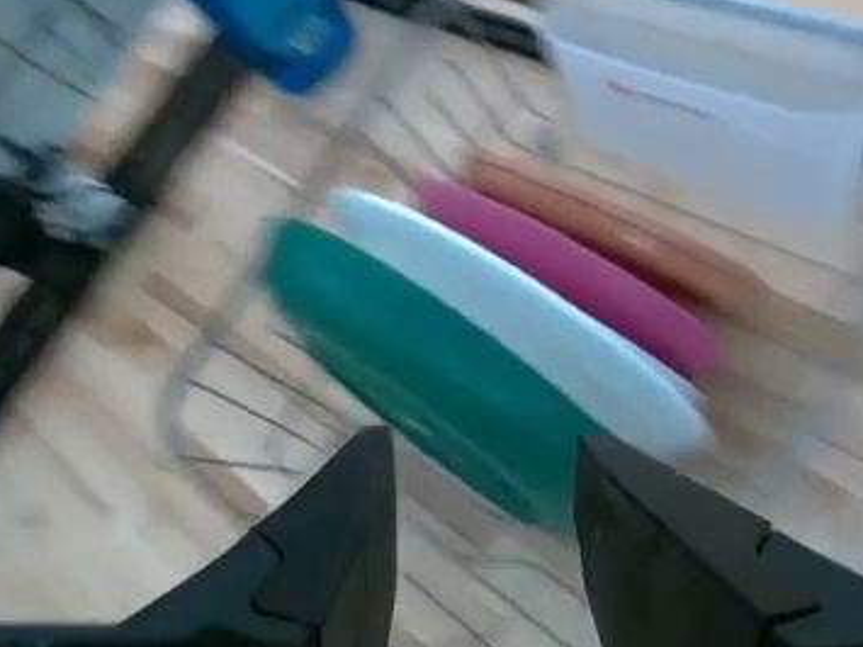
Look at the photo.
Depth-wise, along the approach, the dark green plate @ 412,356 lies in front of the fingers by nineteen centimetres.
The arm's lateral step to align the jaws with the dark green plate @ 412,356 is one centimetre to the left.
